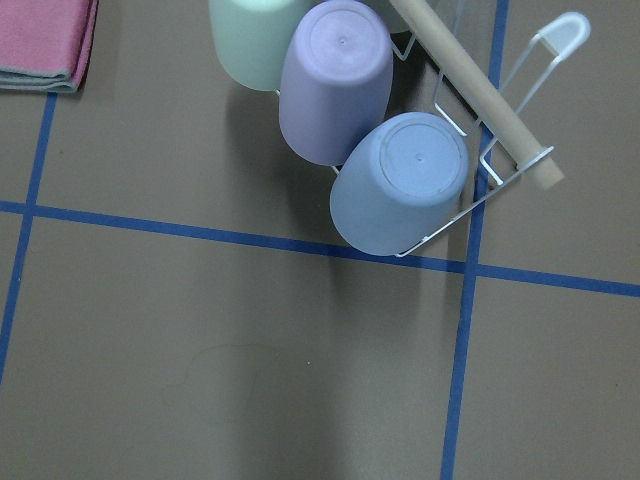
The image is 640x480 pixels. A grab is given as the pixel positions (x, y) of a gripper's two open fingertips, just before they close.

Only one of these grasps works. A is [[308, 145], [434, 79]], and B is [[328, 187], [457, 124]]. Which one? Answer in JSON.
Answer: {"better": "B", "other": "slips"}

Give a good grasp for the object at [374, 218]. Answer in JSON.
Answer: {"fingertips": [[358, 127], [433, 249]]}

